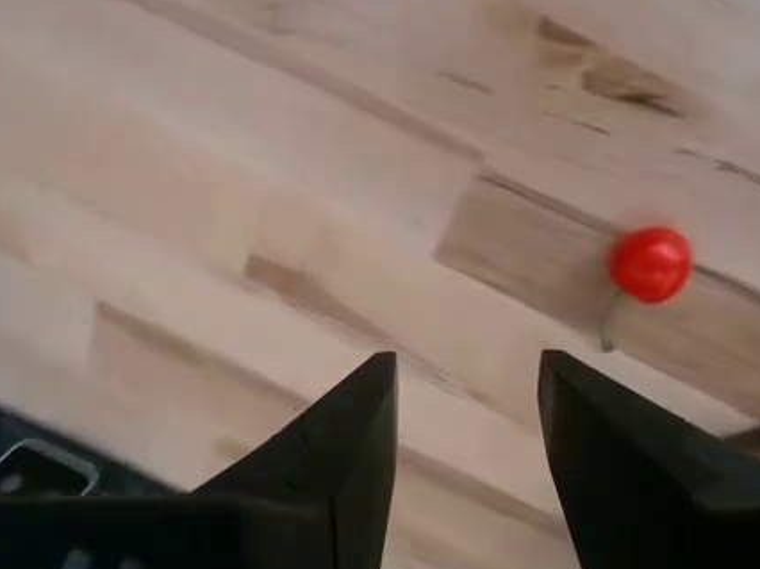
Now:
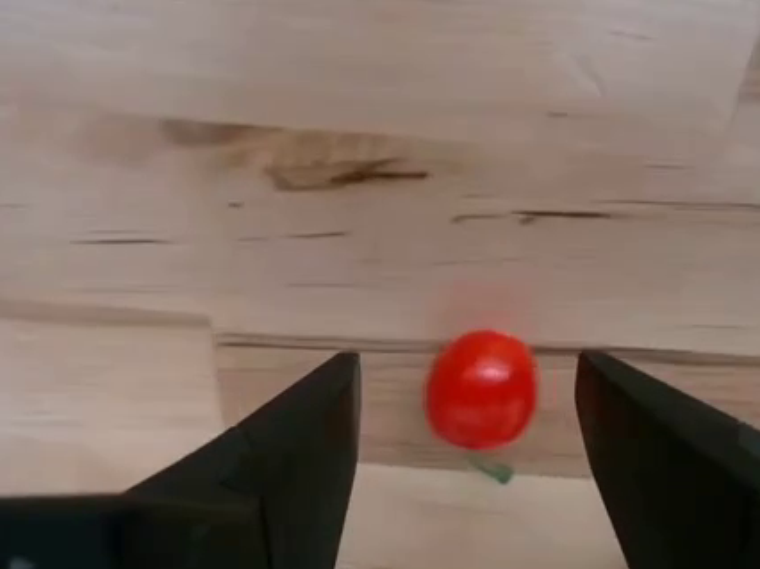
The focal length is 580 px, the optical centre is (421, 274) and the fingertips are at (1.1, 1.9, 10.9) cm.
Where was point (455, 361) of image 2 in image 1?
[642, 239]
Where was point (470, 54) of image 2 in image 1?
[747, 52]
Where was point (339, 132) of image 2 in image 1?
[644, 69]
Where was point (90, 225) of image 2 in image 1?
[451, 63]
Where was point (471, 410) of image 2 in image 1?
[639, 272]
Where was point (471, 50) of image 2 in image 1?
[749, 50]
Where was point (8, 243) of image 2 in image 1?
[389, 54]
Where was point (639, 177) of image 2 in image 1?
out of view
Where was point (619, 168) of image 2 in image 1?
out of view
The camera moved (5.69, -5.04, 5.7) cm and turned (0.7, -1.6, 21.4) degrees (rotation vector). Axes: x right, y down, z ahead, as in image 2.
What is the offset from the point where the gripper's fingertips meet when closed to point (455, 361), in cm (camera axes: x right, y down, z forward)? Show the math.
Same point in image 1: (642, 239)
Lens distortion: small
With the camera's turn undone = (642, 239) rotated by (-0.7, 1.6, -21.4) degrees = (633, 164)
Disparity in y = 164 - 361 = -197 px
Pixels from centre = 164 - 274 = -110 px
Depth = (focal length * move down - pixels from centre * move ahead) / disparity = (580 * (-5.04) - (-110) * 5.7) / (-197) = (-2923.2 - (-627)) / (-197) = -2296.2 / (-197) = 11.7 cm
Right of the camera = (x - centre x) * depth / focal length = (455 - 421) * 11.7 / 580 = 0.7 cm
Down from the camera = (y - centre y) * depth / focal length = (361 - 274) * 11.7 / 580 = 1.8 cm
From the fingertips = (right, down, depth) - fingertips = (0.7, 1.8, 11.7) - (1.1, 1.9, 10.9) = (-0.4, -0.1, 0.8) cm
Is that point where the fingertips would close? maybe
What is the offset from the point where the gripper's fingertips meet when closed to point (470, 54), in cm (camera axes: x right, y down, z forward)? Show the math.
Same point in image 1: (747, 52)
Lens distortion: small
With the camera's turn undone = (747, 52) rotated by (-0.7, 1.6, -21.4) degrees = (663, -50)
Disparity in x = 663 - 470 = 193 px
Pixels from centre = 663 - 421 = 242 px
Depth = (focal length * move right - pixels from centre * move ahead) / disparity = (580 * 5.69 - 242 * 5.7) / 193 = (3300.2 - 1379.4) / 193 = 1920.8 / 193 = 10.0 cm
Right of the camera = (x - centre x) * depth / focal length = (470 - 421) * 10.0 / 580 = 0.8 cm
Down from the camera = (y - centre y) * depth / focal length = (54 - 274) * 10.0 / 580 = -3.8 cm
From the fingertips = (right, down, depth) - fingertips = (0.8, -3.8, 10.0) - (1.1, 1.9, 10.9) = (-0.3, -5.7, -0.9) cm
Is that point where the fingertips would close? no
